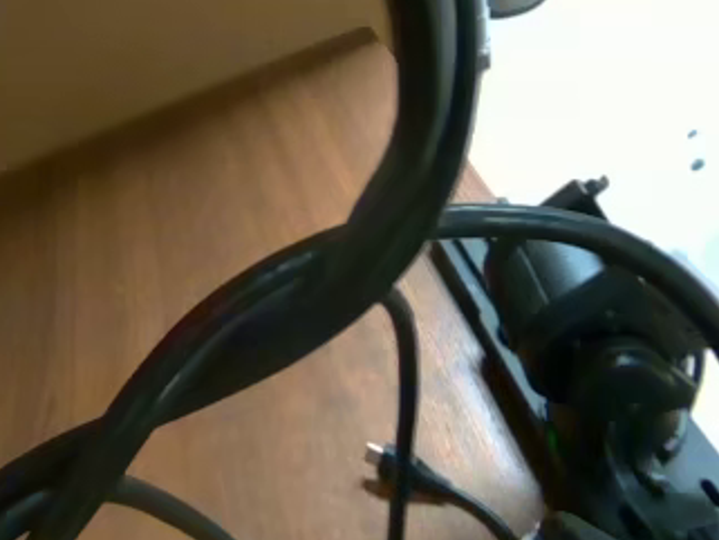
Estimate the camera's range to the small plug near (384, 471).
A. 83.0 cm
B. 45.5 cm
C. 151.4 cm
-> B. 45.5 cm
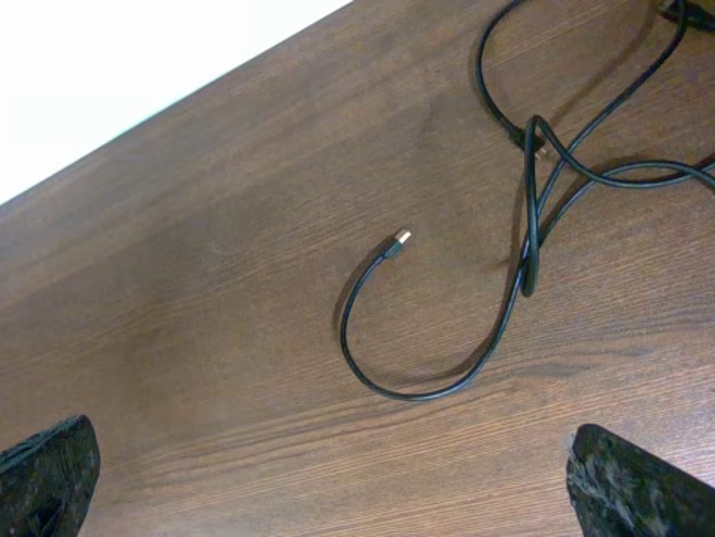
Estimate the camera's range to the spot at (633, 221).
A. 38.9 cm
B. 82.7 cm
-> A. 38.9 cm
